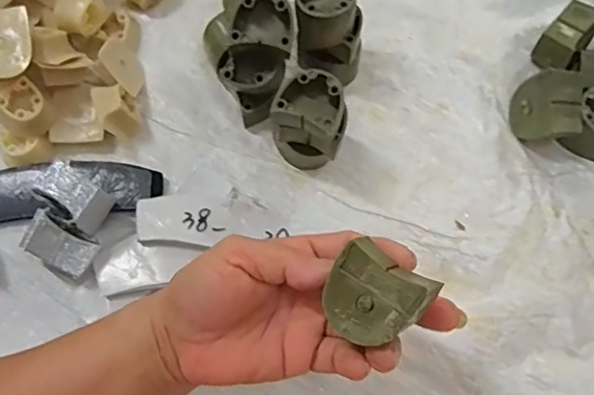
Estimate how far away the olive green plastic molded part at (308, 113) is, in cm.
40.3
